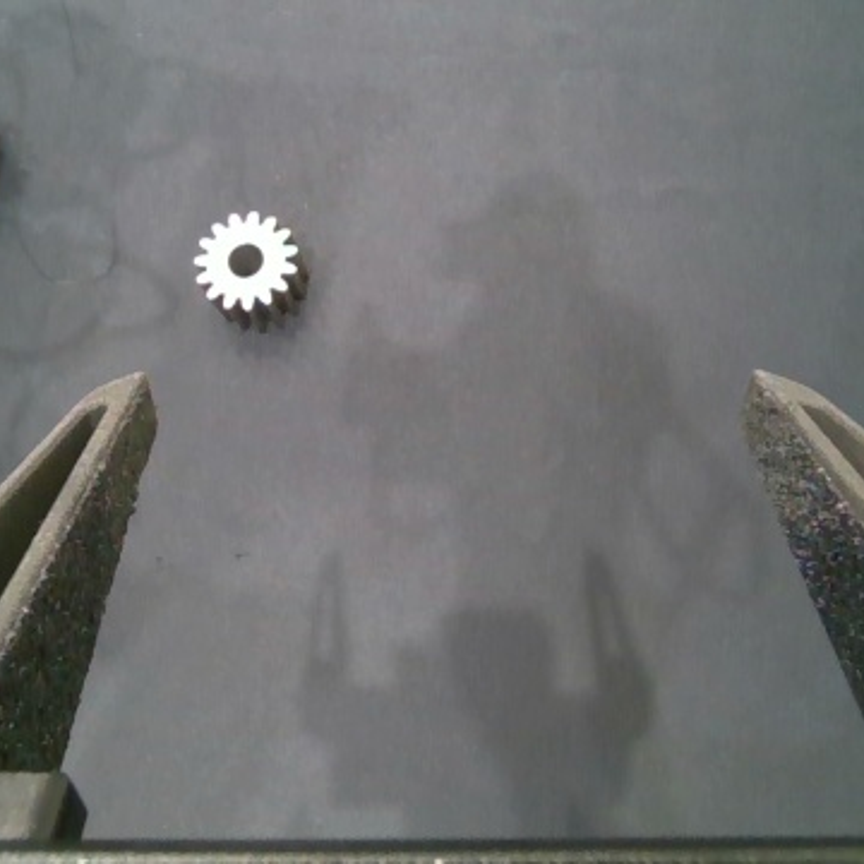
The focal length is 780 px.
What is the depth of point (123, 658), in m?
0.311
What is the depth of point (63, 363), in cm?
33.9
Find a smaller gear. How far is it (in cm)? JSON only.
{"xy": [250, 262], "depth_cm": 32.1}
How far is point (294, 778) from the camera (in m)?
0.297
